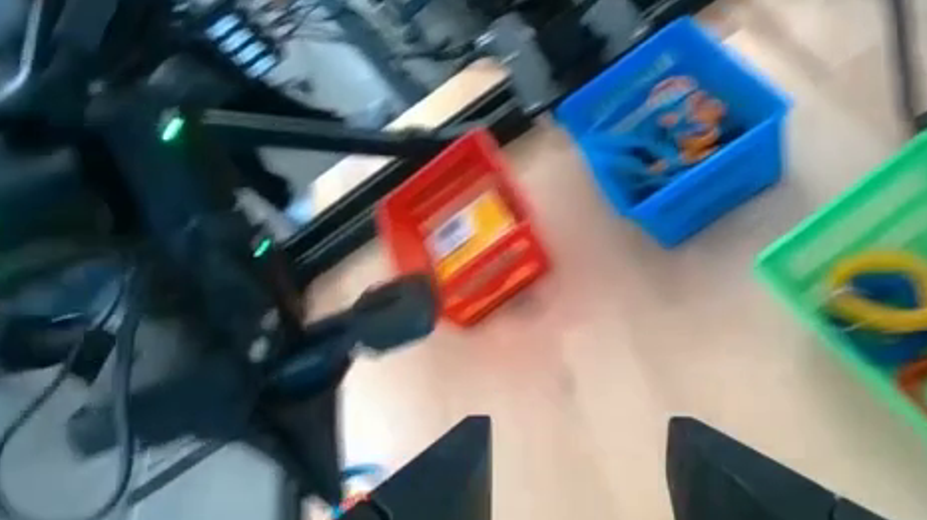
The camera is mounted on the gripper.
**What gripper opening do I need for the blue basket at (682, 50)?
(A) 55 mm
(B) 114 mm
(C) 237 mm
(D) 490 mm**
(B)

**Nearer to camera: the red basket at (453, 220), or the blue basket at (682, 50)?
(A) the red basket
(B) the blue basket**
(B)

